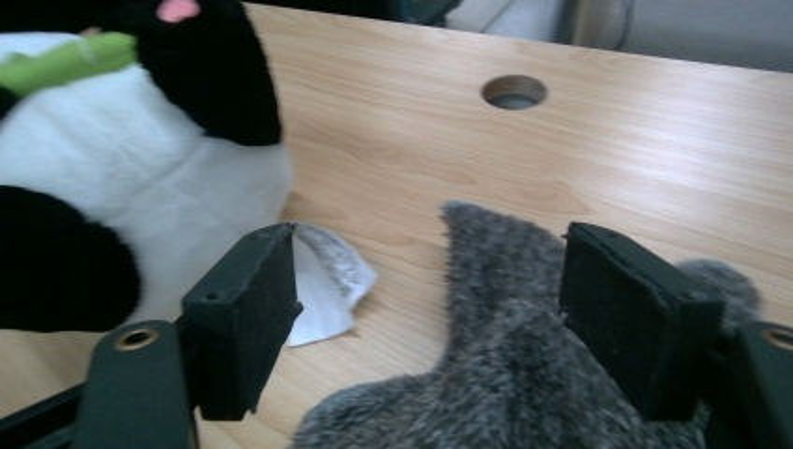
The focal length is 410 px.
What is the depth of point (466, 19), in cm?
186.8
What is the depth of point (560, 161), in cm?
25.5
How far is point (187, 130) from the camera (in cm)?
17.3
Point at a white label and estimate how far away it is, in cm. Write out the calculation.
Pixel: (322, 281)
Endpoints: (330, 338), (336, 235)
Size in the image = sqrt((336 - 330)^2 + (338 - 235)^2) = 103 px
Actual size ≈ 5.1 cm
Depth = focal length * actual size / size in the image = 410 * 5.1 / 103 = 20.3 cm
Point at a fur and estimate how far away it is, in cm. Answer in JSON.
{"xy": [496, 309], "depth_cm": 17.5}
